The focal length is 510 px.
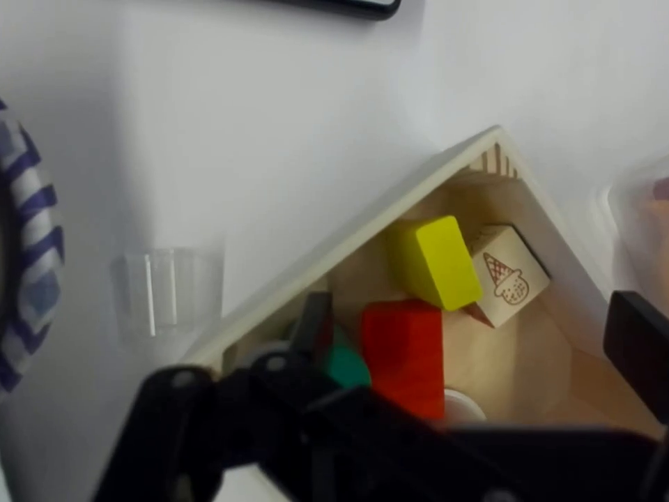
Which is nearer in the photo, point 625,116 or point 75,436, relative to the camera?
point 75,436

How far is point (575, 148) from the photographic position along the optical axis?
0.238 m

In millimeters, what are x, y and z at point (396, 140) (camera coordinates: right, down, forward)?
(28, -50, 228)

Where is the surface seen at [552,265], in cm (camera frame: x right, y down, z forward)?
(8.6, 0.6, 19.6)

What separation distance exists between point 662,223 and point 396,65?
0.138m

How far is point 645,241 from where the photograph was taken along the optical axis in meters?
0.231

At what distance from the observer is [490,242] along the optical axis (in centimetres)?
20.3

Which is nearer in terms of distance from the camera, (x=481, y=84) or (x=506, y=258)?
(x=506, y=258)

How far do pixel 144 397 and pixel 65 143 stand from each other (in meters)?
0.149

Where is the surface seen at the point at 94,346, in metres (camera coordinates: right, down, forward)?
(-0.098, 0.039, 0.217)

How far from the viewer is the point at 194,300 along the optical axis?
21.7 cm

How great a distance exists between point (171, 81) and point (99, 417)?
14.2cm

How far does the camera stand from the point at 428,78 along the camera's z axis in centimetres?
22.9

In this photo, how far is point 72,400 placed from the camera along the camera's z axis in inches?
8.52

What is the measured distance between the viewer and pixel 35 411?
21.5 centimetres

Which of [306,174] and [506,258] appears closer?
[506,258]

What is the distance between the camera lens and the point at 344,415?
0.090 meters

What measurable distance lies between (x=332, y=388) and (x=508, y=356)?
155 mm

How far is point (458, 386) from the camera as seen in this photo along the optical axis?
0.231 meters

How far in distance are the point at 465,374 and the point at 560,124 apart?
126mm

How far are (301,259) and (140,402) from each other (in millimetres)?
123
